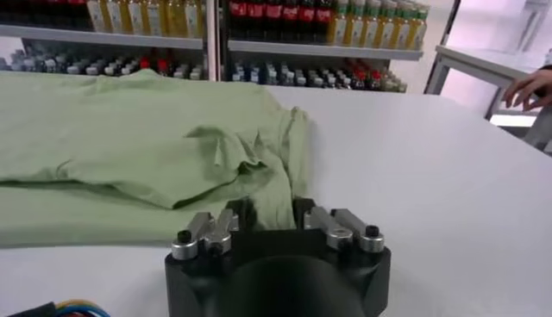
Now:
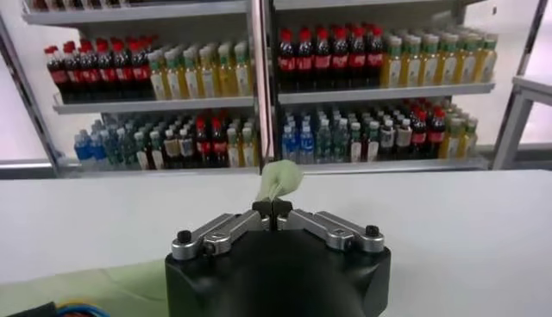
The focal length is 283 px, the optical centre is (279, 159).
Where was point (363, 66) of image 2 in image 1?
[311, 21]
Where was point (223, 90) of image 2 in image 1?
[171, 29]
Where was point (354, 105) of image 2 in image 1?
[302, 62]
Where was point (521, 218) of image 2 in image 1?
[410, 118]
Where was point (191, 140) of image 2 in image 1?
hidden
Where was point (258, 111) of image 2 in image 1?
[207, 55]
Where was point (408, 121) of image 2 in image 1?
[349, 81]
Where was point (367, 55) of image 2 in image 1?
[316, 10]
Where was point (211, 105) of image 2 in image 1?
[157, 44]
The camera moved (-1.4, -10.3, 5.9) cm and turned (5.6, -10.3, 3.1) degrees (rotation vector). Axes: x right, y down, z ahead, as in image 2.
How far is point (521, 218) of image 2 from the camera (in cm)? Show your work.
Same point in image 1: (410, 118)
Lens distortion: small
With the camera's turn undone = (410, 118) rotated by (-5.6, 10.3, -3.1) degrees = (474, 134)
Disparity in y = 134 - 218 = -84 px
Pixels from centre = 134 - 159 = -25 px
Depth = (focal length * move down - pixels from centre * move ahead) / disparity = (283 * (-10.3) - (-25) * 5.9) / (-84) = (-2914.9 - (-147.5)) / (-84) = -2767.4 / (-84) = 32.9 cm
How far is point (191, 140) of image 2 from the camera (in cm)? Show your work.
Same point in image 1: hidden, so can't triangulate
Depth ≈ 128.9 cm
